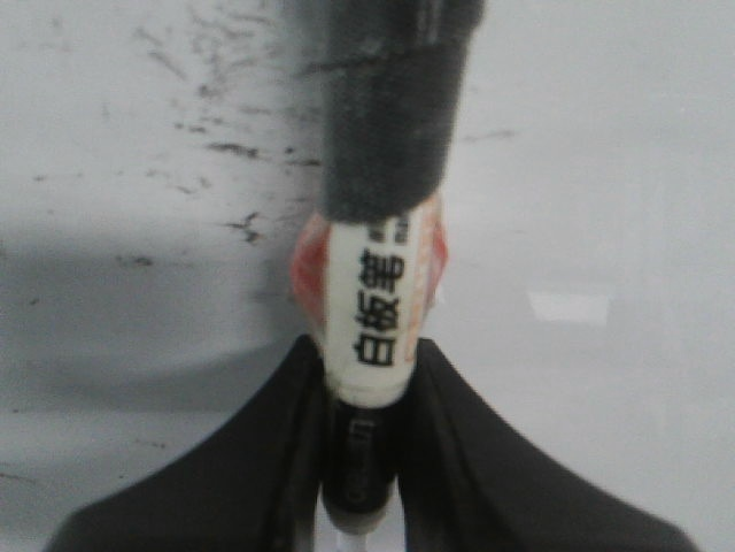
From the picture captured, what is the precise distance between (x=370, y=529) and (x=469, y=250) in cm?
5.9

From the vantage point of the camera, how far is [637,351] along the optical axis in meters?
0.13

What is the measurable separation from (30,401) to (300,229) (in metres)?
0.08

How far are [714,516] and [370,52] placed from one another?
0.17 meters

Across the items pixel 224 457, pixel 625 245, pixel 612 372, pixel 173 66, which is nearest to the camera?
pixel 224 457

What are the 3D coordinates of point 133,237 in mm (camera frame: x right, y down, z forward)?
(-46, -3, 111)

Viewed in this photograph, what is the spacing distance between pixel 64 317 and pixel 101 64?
0.06 meters

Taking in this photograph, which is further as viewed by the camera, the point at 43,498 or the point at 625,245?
the point at 43,498

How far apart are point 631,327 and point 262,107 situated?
3.63 inches

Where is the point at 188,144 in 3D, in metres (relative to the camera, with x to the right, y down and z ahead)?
(-0.032, -0.019, 0.100)

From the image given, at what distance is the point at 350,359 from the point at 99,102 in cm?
6.1

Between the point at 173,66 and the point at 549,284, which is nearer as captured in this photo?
the point at 173,66

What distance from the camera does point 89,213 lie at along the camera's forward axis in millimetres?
108

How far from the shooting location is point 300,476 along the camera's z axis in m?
0.08

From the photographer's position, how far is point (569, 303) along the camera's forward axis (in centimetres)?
12.2

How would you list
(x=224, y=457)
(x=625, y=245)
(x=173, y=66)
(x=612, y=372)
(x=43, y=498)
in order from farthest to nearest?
1. (x=43, y=498)
2. (x=612, y=372)
3. (x=625, y=245)
4. (x=173, y=66)
5. (x=224, y=457)

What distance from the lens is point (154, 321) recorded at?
123 millimetres

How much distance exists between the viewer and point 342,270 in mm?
92

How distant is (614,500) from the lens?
6.5cm

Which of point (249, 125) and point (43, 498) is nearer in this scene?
point (249, 125)

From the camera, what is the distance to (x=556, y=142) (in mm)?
102

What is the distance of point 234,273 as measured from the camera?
11.6cm

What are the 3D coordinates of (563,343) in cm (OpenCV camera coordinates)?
(4.4, 2.1, 12.8)
